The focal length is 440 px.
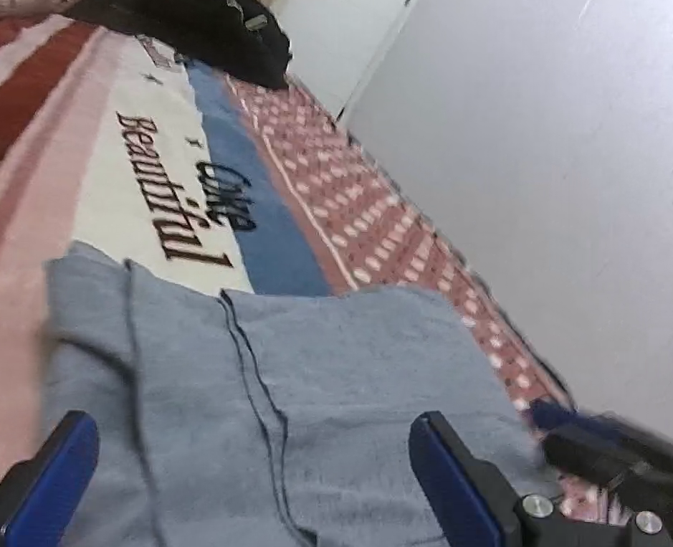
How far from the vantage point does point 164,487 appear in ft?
0.453

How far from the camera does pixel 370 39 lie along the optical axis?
2725 mm

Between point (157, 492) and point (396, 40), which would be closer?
point (157, 492)

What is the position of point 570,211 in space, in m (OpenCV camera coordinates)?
(1.022, -0.272, 1.697)

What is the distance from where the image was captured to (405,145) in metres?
2.574

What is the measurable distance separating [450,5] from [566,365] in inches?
86.82

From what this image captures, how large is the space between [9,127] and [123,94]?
0.229m

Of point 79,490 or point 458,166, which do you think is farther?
point 458,166

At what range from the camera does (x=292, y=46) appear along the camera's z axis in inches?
101.54

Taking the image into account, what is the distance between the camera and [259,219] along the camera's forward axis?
1.382ft

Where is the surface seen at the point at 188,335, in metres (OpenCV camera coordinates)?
(-0.072, 0.030, 0.204)

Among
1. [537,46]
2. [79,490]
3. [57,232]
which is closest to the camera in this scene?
[79,490]

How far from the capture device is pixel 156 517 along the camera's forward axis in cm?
12.8

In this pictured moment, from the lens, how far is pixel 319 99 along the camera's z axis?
2.913 metres

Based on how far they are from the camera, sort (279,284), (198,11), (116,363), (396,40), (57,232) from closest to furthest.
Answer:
(116,363) → (57,232) → (279,284) → (198,11) → (396,40)

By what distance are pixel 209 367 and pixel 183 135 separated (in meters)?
0.390

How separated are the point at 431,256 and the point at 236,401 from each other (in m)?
0.446

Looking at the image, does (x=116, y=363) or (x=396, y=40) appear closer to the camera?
(x=116, y=363)

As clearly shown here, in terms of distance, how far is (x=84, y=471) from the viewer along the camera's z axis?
0.088 metres

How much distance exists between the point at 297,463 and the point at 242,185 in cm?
35.3

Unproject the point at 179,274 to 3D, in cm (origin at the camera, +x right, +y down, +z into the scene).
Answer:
(-11.0, 0.0, 29.6)

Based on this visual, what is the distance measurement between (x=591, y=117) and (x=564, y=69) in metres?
0.308

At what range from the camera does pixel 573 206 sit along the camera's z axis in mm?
1685
